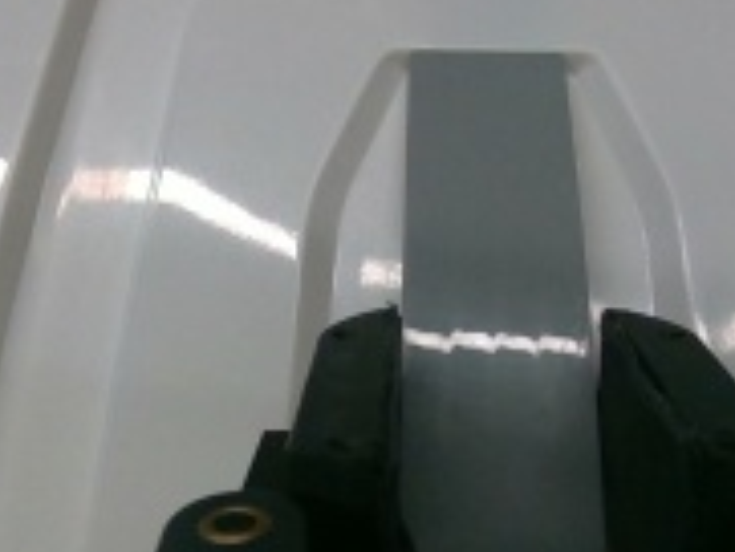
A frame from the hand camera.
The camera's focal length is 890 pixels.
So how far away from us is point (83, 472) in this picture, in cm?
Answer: 13.9
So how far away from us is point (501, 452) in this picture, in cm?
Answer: 10.1
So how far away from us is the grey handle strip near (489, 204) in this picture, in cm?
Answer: 13.3
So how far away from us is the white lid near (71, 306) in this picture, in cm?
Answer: 16.1
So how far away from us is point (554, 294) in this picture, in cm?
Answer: 11.9
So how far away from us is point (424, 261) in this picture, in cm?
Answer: 12.6
